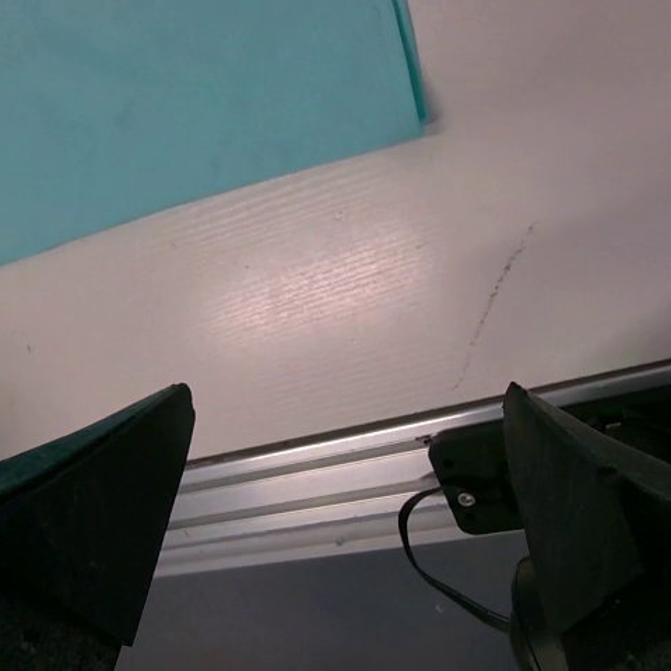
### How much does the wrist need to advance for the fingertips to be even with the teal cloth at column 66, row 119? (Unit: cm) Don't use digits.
nineteen centimetres

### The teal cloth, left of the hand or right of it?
left

